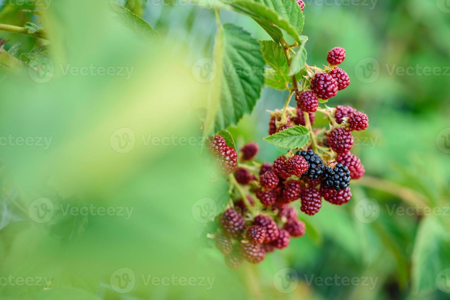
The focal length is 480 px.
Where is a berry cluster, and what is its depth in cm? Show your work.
Position in the image: (289, 170)
Edges: (228, 266), (343, 50)
Apparent span = √((343 - 228)² + (266 - 50)²) = 245 px
Physical span ≈ 17.2 cm
Depth = focal length × physical span / apparent span = 480 × 17.2 / 245 = 33.7 cm
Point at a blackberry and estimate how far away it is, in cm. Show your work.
Position in the image: (232, 223)
Edges: (226, 209), (237, 236)
Apparent span = √((237 - 226)² + (236 - 209)²) = 29 px
Physical span ≈ 2.1 cm
Depth = focal length × physical span / apparent span = 480 × 2.1 / 29 = 34.8 cm
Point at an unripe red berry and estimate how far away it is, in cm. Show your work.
Position in the image: (352, 164)
Edges: (341, 153), (362, 175)
Apparent span = √((362 - 341)² + (175 - 153)²) = 30 px
Physical span ≈ 2.2 cm
Depth = focal length × physical span / apparent span = 480 × 2.2 / 30 = 35.2 cm
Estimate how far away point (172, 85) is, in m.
0.194
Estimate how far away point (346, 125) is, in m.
0.327
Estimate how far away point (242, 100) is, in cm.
25.8
